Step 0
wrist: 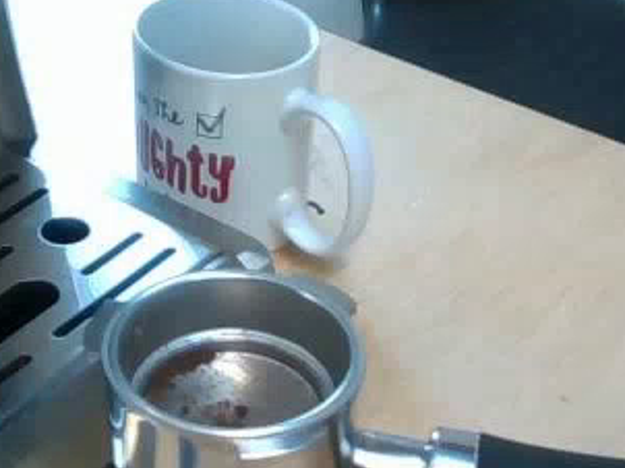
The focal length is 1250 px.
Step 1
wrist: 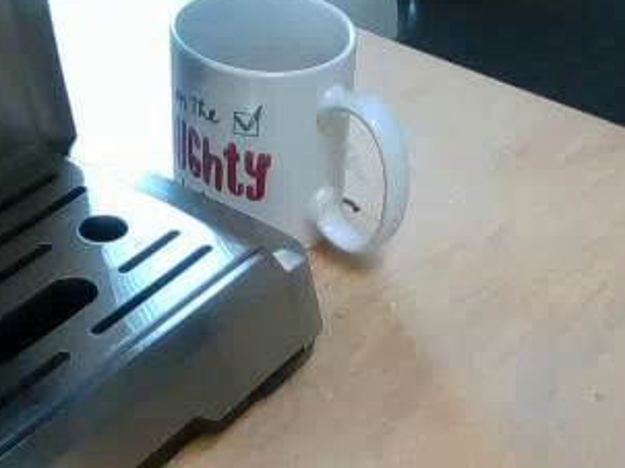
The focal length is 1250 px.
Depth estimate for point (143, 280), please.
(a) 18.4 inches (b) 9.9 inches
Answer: a
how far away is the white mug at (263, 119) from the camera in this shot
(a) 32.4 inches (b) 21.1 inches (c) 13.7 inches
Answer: b
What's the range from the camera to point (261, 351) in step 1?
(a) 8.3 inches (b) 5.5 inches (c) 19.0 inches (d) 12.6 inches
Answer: c
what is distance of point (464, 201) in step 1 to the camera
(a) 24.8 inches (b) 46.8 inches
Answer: a
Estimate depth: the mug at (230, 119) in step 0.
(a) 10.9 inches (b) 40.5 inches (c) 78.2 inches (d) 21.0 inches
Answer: d
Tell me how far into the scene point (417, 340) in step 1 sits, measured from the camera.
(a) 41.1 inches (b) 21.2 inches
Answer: b
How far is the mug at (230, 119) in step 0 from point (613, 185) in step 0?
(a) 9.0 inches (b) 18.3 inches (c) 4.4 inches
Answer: a
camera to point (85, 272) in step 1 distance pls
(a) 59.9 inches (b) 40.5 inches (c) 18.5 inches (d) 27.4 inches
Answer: c
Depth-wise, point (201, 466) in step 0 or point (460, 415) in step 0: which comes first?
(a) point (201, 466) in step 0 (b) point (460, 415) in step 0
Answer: a
